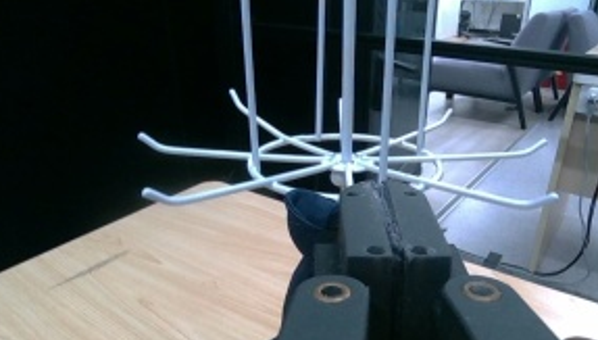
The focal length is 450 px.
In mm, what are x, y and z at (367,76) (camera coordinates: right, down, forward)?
(227, -304, 1480)

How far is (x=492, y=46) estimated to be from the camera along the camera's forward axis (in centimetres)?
103.3

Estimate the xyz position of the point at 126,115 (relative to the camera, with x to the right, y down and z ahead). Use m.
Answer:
(-0.471, -0.147, 1.307)

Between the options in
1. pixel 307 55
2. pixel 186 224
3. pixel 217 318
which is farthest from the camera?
pixel 307 55

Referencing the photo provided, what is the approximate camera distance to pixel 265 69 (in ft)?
4.975

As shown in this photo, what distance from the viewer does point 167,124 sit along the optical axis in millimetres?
1427

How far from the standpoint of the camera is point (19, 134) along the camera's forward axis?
1094mm

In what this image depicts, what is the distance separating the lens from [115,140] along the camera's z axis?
4.262ft

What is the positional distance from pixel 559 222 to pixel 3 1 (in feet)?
5.881

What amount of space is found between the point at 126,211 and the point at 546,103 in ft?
11.126

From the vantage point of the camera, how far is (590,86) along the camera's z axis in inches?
47.64

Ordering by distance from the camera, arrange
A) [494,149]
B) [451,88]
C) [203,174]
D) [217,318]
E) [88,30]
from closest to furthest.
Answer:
[217,318] → [88,30] → [203,174] → [494,149] → [451,88]

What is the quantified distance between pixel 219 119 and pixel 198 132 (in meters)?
0.098

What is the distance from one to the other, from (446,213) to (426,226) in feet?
6.383

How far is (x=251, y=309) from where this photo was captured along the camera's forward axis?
434 millimetres

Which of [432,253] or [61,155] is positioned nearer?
[432,253]

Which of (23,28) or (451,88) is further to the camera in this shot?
(451,88)

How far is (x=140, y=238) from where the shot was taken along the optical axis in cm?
56.4

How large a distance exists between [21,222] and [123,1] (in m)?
0.606

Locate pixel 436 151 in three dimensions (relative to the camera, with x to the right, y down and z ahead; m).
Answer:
(0.824, -0.112, 2.652)

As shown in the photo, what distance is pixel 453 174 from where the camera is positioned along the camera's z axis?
7.600 ft

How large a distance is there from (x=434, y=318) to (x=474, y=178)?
2363 millimetres

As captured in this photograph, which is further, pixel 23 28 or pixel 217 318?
pixel 23 28
